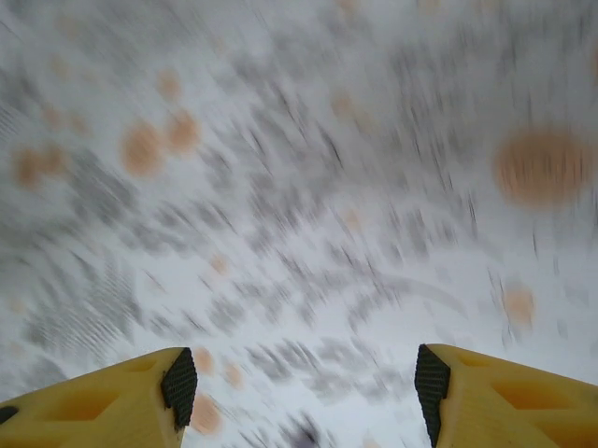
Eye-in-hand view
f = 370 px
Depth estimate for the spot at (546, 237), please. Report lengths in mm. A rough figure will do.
170 millimeters.
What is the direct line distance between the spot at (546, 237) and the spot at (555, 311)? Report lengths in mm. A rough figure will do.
35 millimeters.
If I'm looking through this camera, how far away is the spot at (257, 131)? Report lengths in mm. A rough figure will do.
235 millimeters.
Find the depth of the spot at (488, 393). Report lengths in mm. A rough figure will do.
66 millimeters.
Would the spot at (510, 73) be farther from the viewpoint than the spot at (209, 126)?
No.
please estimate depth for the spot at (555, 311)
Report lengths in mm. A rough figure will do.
169 millimeters.
